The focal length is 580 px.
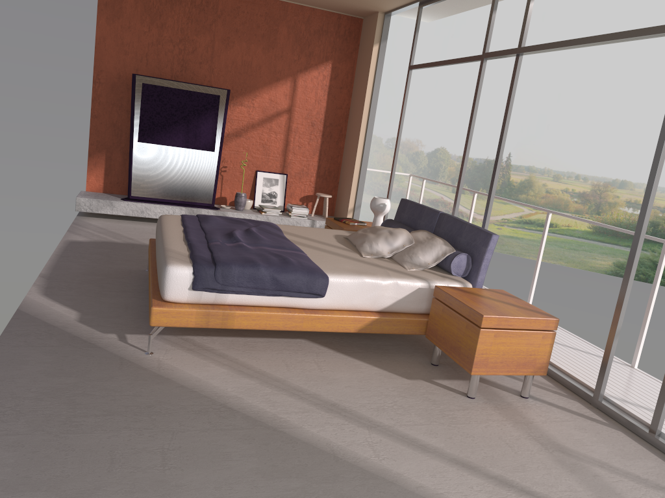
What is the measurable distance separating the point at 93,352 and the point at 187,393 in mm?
748

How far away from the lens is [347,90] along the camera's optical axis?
8373 mm

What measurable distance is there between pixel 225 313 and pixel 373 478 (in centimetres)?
149

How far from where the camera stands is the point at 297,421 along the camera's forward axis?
9.91 ft

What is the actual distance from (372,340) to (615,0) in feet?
72.2

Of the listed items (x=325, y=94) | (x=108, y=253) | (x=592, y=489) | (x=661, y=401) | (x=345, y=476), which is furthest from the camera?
(x=325, y=94)

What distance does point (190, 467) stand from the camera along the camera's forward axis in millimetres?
2491

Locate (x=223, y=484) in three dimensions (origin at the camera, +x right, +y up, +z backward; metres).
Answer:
(-0.46, -0.99, -2.41)

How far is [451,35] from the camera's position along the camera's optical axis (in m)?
23.6

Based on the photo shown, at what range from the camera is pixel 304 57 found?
26.5 feet

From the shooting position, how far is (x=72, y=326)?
3.81 metres

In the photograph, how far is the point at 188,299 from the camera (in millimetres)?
3625

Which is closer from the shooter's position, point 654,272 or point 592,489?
point 592,489

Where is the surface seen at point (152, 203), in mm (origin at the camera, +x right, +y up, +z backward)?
(-2322, 582, -7420)

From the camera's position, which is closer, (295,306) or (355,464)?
(355,464)

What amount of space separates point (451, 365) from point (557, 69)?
21.3m

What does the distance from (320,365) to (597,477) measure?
1713 mm

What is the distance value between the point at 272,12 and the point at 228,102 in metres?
1.43

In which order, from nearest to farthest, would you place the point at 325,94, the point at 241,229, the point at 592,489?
the point at 592,489, the point at 241,229, the point at 325,94

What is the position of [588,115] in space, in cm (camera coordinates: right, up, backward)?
(981, 515, -2210)

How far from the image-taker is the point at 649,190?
11.5ft

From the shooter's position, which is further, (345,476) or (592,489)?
(592,489)

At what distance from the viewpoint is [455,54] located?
23614mm
